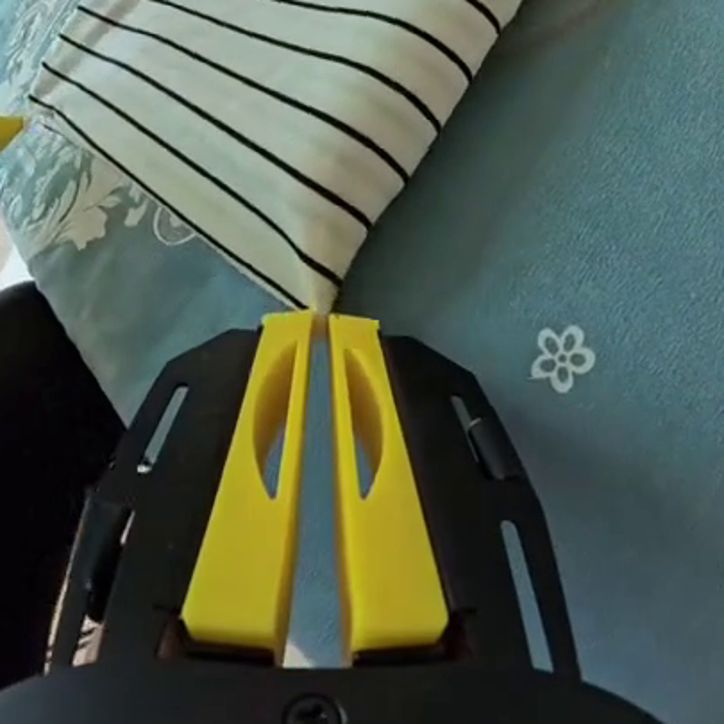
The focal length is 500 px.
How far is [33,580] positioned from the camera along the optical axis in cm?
37.0

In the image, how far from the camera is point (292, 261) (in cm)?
24.0

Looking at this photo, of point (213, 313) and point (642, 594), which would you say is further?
point (213, 313)

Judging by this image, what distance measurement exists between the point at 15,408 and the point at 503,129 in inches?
16.10

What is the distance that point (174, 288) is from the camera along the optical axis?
30.1cm

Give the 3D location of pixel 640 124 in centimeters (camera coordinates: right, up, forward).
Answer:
(13.9, 11.3, 20.8)

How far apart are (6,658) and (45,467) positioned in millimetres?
193

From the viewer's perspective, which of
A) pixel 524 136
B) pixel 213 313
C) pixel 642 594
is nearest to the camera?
pixel 642 594

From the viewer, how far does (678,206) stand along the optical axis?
0.20 meters

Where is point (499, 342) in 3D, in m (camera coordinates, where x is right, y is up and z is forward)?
(0.064, 0.009, 0.229)

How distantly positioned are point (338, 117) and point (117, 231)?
19.4 cm

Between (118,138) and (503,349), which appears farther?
(118,138)

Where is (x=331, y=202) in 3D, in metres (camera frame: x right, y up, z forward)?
(-0.014, 0.077, 0.235)

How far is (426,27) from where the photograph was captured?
0.22 metres

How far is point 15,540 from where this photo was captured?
1.170 feet

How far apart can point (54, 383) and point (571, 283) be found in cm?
37.7

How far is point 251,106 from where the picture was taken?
0.25m

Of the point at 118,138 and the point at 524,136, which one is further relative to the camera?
the point at 118,138

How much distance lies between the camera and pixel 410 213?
251mm

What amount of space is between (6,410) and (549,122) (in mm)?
439

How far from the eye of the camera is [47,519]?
377mm

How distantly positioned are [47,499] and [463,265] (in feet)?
1.27

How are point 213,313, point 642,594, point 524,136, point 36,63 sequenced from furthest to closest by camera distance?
point 36,63, point 213,313, point 524,136, point 642,594
